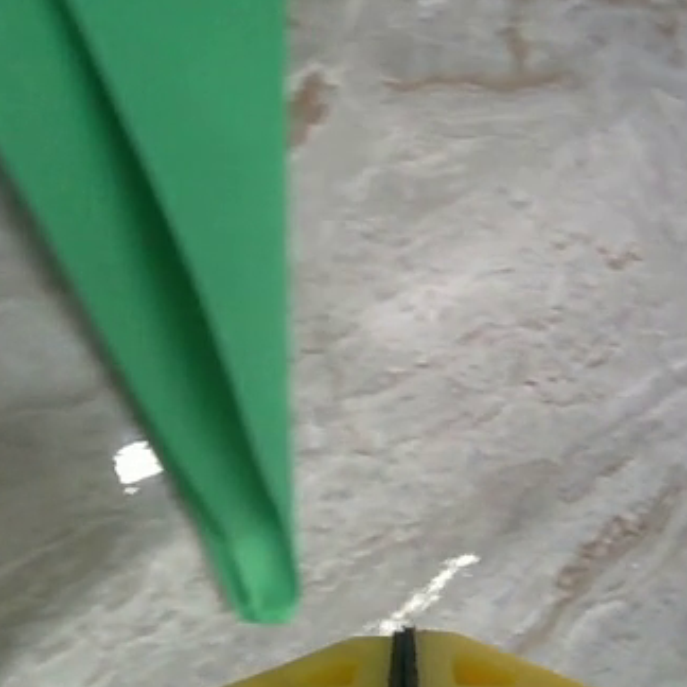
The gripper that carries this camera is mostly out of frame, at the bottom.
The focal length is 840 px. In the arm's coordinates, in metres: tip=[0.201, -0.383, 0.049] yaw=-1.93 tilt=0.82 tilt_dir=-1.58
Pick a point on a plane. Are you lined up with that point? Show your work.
Plane: pixel (155, 174)
Where the gripper would land if lowered straight down: (235, 586)
Offset right in the image ≈ -0.011 m
Offset up in the image ≈ 0.056 m
Image right, in the arm's axes = (cos(yaw), sin(yaw)) = (cos(-1.93), sin(-1.93)) = (-0.352, -0.936)
Image up, in the arm's axes = (-sin(yaw), cos(yaw)) = (0.936, -0.352)
Move = offset right * image right + offset up * image up = -0.011 * (-0.352, -0.936) + 0.056 * (0.936, -0.352) = (0.056, -0.009) m
Goal = tip + move = (0.201, -0.383) + (0.056, -0.009) = (0.257, -0.392) m
Length of the move = sqrt(0.056^2 + (-0.009)^2) = 0.057 m
Lined up (within 0.02 m)? 0.057 >= 0.02, so no
